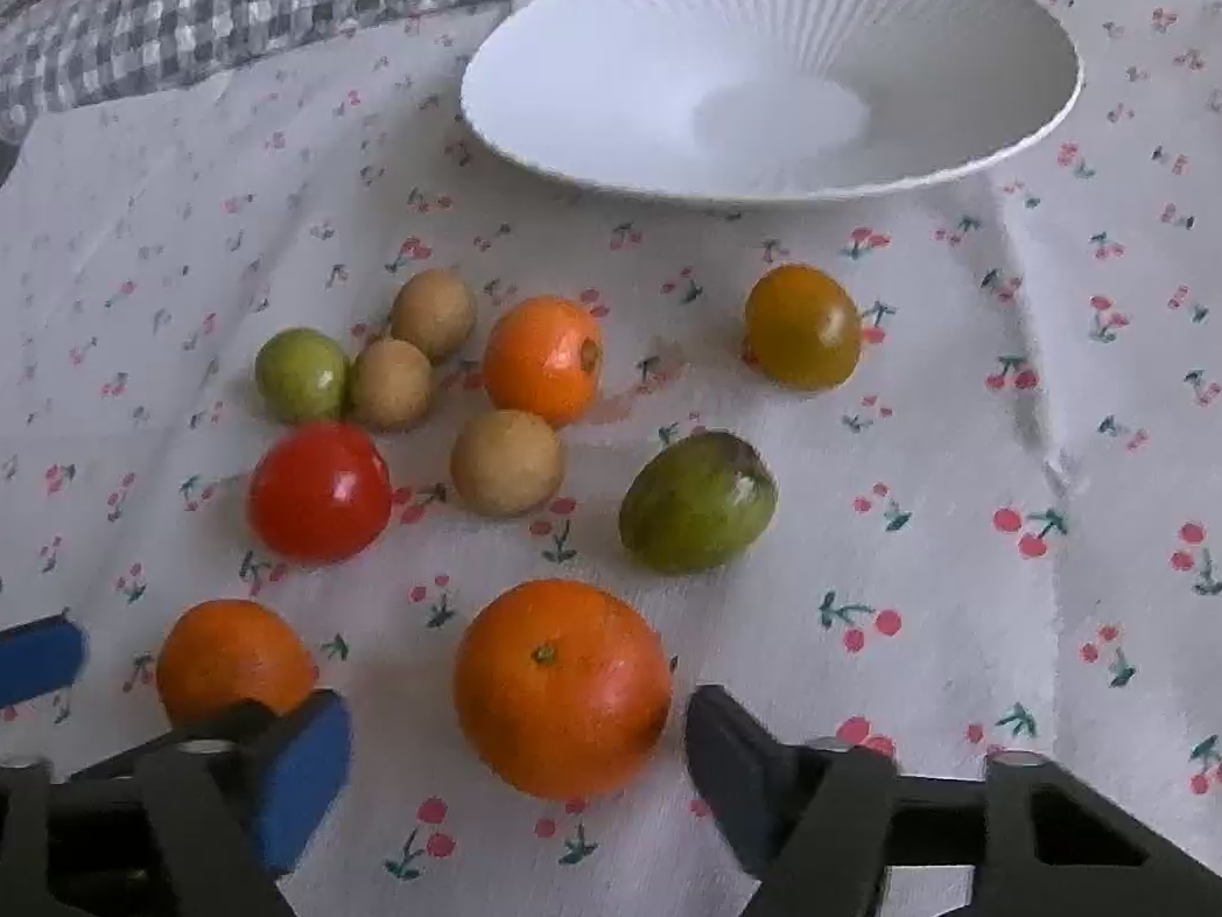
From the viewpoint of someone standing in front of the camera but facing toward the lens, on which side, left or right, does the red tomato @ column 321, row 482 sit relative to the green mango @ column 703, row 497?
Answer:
right
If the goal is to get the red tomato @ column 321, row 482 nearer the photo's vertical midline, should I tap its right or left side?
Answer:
left
